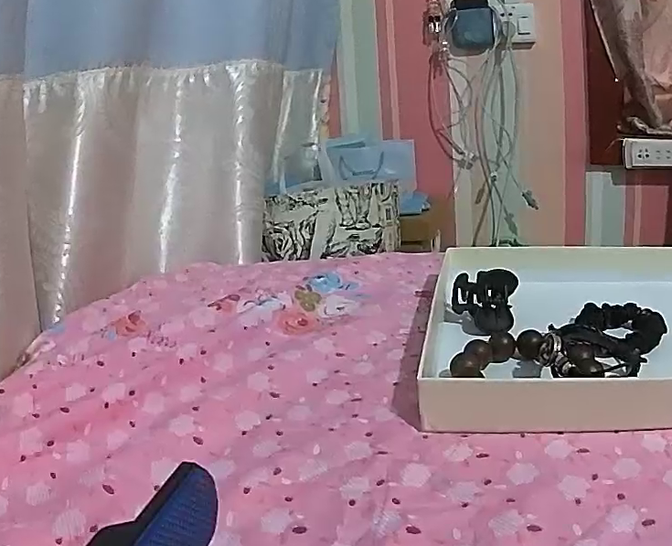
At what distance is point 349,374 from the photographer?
1.191 feet

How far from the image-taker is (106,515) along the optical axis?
9.26 inches

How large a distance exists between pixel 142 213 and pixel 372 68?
2.287ft

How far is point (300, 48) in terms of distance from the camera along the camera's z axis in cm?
113.5

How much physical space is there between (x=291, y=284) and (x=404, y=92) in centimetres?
75.7

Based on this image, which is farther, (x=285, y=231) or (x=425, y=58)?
(x=425, y=58)

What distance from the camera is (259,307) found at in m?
0.46

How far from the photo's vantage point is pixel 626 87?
3.291 ft

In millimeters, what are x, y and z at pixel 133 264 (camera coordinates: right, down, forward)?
(-239, -12, 634)

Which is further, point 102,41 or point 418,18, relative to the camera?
point 418,18

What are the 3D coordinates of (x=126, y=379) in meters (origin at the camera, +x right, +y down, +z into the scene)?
(-0.146, 0.069, 0.367)

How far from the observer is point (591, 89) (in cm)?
103.9

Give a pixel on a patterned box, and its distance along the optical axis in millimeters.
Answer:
(332, 221), 832 millimeters

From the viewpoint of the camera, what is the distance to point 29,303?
464 millimetres

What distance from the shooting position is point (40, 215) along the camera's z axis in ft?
1.60

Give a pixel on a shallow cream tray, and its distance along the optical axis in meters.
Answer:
(666, 404), 0.249 meters

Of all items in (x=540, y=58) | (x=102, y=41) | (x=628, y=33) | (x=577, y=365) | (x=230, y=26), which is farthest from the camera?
(x=540, y=58)

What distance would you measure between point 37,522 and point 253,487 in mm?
112

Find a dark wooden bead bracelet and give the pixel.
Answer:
(489, 354)

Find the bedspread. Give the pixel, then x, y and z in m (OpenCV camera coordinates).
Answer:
(309,459), at (-0.016, 0.094, 0.277)

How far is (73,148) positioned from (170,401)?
0.30 meters
